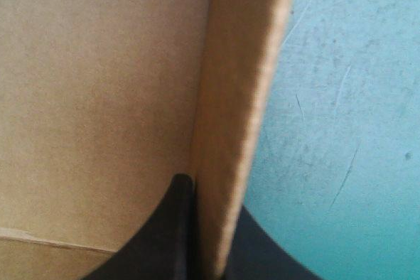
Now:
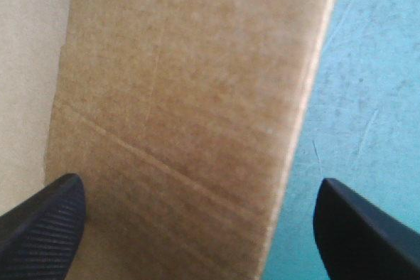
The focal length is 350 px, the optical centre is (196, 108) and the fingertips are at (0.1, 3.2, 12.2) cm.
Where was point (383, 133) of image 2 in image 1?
[356, 85]
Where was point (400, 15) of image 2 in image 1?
out of view
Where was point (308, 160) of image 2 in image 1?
[292, 111]
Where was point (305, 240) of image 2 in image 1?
[293, 181]
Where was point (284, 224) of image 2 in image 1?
[275, 168]
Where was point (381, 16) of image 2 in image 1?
out of view
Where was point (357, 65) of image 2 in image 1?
[330, 29]
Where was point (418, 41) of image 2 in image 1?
[382, 6]
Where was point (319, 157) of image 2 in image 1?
[302, 108]
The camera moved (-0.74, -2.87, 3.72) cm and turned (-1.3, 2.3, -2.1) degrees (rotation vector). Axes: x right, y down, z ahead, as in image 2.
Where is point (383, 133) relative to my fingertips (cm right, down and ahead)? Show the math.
Match in image 1: (356, 85)
Lens distortion: small
Corrected for the turn = (356, 85) rotated by (1.3, -2.3, 2.1) degrees = (340, 83)
Parallax in y = 83 − 133 = -50 px
Pixels from centre = 83 − 108 = -25 px
Depth = (focal length × move down − pixels from centre × move ahead) ÷ parallax = (350 × (-2.87) − (-25) × 3.72) ÷ (-50) = (-1004.5 − (-93)) ÷ (-50) = -911.5 ÷ (-50) = 18.2 cm
Right of the camera ≈ 9.6 cm
Down from the camera ≈ 1.3 cm
From the fingertips = (right, down, depth) − fingertips = (9.6, 1.3, 18.2) − (0.1, 3.2, 12.2) = (9.5, -1.9, 6.0) cm
Is that point where the fingertips would close? no
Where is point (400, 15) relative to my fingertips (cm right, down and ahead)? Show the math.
Match in image 1: out of view, so can't triangulate
Depth by eye ≈ 17.9 cm
Right of the camera = (x − centre x) × depth ÷ focal length = (400 − 196) × 17.9 ÷ 350 = 10.4 cm
Down from the camera = (y − centre y) × depth ÷ focal length = (15 − 108) × 17.9 ÷ 350 = -4.8 cm
From the fingertips = (right, down, depth) − fingertips = (10.4, -4.8, 17.9) − (0.1, 3.2, 12.2) = (10.3, -8.0, 5.7) cm
Is that point where the fingertips would close? no
